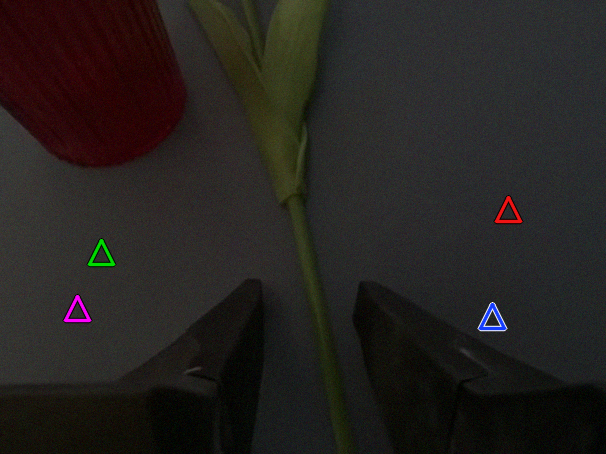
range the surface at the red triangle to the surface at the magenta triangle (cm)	11.0
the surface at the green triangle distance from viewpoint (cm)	9.9
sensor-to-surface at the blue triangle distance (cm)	9.8
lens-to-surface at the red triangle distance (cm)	10.6
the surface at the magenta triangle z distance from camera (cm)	9.5
